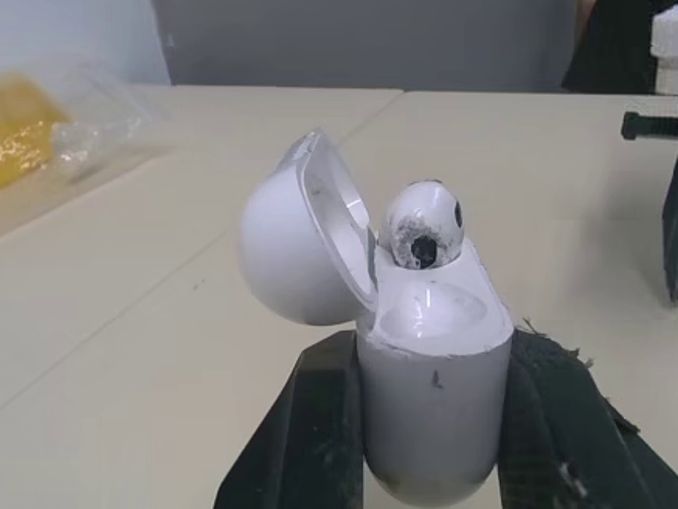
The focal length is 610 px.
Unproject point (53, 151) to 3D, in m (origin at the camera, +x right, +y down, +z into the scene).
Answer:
(-0.226, -0.081, 0.500)

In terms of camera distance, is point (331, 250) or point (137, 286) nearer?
point (331, 250)

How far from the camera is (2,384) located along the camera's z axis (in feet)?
0.887

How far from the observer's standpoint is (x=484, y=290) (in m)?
0.081

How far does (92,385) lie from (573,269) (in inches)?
8.80

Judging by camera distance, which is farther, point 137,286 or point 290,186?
point 137,286

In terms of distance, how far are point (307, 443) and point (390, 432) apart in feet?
0.052

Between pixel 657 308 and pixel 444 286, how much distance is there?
21.4 centimetres

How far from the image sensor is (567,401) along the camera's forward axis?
0.069m

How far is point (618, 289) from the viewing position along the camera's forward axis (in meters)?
0.268

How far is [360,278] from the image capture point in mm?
81

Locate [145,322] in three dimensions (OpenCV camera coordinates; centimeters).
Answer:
(-9.3, 3.3, 29.8)

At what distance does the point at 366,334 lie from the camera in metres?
0.077

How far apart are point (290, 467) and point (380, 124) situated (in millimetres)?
495

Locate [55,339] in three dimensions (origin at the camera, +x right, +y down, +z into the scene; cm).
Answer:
(-13.6, 4.1, 29.7)

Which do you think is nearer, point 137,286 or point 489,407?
point 489,407

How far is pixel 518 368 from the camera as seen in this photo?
0.076 m

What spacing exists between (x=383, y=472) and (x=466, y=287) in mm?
28

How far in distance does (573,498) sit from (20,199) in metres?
0.476

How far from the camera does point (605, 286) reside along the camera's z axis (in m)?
0.270

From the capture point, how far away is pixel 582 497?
0.191ft
